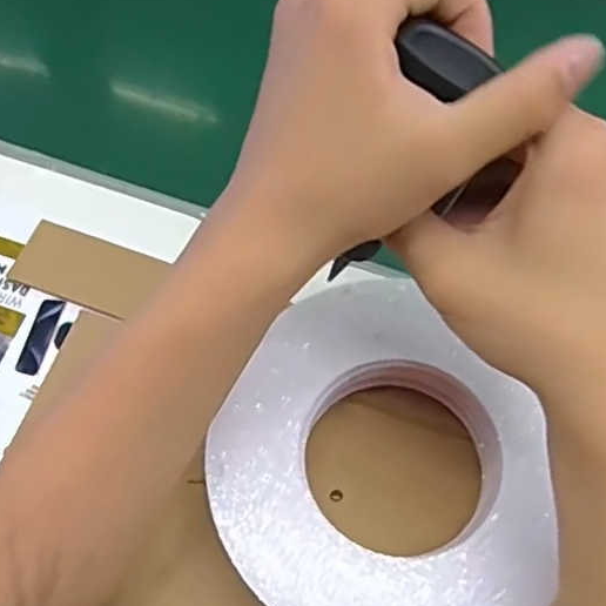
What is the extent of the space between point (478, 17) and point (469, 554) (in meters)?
0.23

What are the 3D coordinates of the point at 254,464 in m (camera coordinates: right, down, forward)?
(-0.025, 0.082, 0.351)

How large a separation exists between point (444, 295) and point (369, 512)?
0.18 metres

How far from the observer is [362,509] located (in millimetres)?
402

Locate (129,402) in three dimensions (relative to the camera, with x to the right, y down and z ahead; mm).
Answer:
(-72, 41, 287)

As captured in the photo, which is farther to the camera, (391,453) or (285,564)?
(391,453)

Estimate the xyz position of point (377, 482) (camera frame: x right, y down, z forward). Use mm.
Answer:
(44, 106, 410)

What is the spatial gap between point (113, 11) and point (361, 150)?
0.92 m

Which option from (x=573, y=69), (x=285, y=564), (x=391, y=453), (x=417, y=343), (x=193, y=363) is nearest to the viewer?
(x=573, y=69)

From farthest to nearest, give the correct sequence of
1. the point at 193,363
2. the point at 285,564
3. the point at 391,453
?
1. the point at 391,453
2. the point at 285,564
3. the point at 193,363

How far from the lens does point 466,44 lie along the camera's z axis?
0.870 feet

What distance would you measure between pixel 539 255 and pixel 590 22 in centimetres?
46.2

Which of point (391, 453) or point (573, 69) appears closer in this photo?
point (573, 69)

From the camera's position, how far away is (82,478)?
300 mm

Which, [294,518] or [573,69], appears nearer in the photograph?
[573,69]

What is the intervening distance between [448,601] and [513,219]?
0.603ft

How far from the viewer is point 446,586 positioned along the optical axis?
0.33 m

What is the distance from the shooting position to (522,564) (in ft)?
1.09

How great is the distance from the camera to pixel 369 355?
37.4cm

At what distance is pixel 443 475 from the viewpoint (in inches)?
16.23

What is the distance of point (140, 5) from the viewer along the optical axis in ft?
3.39

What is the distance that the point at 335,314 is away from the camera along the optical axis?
0.38m
